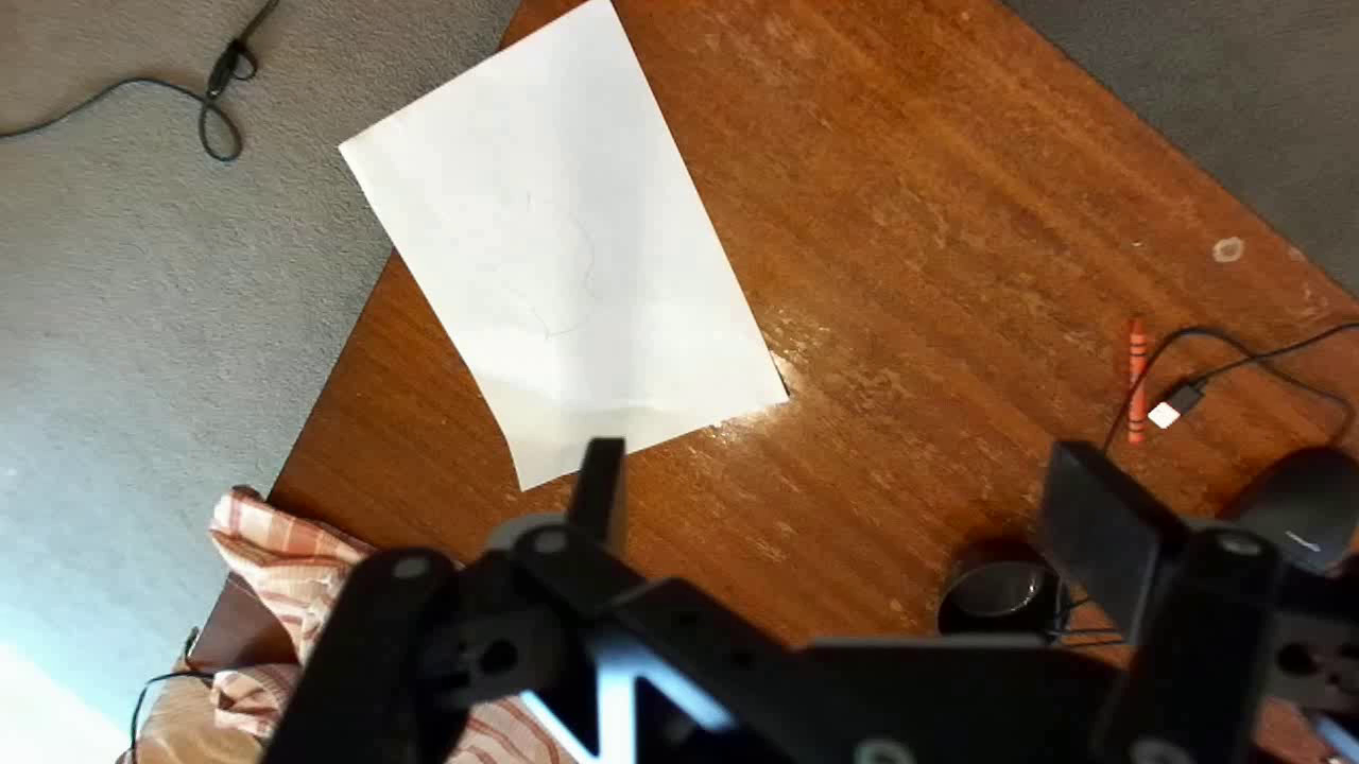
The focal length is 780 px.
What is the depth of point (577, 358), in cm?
55.8
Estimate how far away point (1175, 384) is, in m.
0.475
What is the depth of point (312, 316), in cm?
148.7
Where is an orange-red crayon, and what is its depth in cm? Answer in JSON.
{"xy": [1139, 332], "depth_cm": 46.5}
